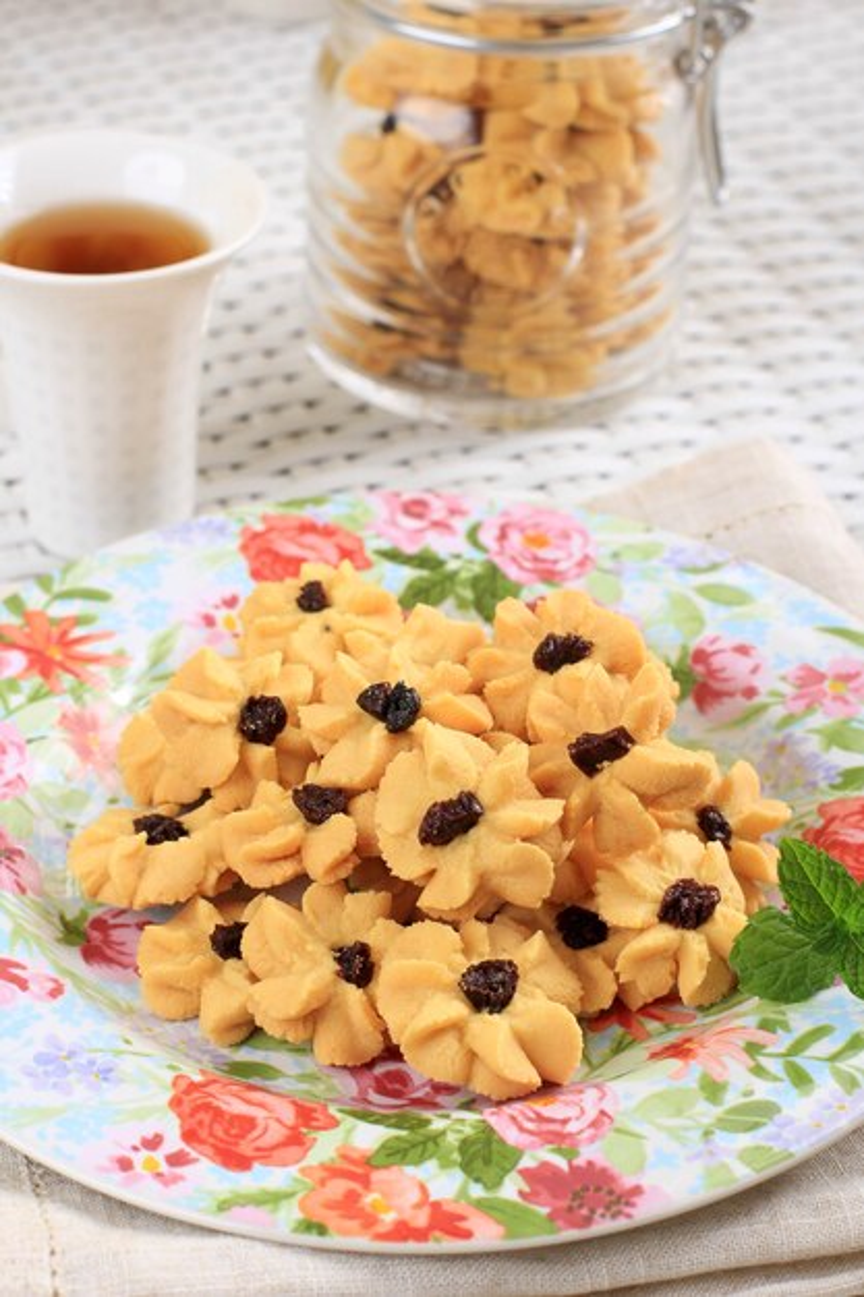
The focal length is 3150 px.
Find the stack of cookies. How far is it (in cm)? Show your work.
Location: (429, 831)
Endpoints: (100, 819), (771, 850)
Size in pixels = sqrt((771 - 100)^2 + (850 - 819)^2) = 672 px
Actual size: about 14.3 cm
Distance = focal length * actual size / size in pixels = 3150 * 14.3 / 672 = 67.0 cm
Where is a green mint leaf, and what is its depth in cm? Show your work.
Location: (780, 960)
Endpoints: (738, 937), (829, 985)
Size in pixels = sqrt((829 - 738)^2 + (985 - 937)^2) = 103 px
Actual size: about 2.1 cm
Distance = focal length * actual size / size in pixels = 3150 * 2.1 / 103 = 64.2 cm
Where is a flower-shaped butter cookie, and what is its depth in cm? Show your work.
Location: (475, 1012)
Endpoints: (386, 954), (570, 1074)
Size in pixels = sqrt((570 - 386)^2 + (1074 - 954)^2) = 220 px
Actual size: about 4.5 cm
Distance = focal length * actual size / size in pixels = 3150 * 4.5 / 220 = 64.4 cm
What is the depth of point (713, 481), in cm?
87.0
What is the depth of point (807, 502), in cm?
85.4
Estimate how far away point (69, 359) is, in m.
0.815
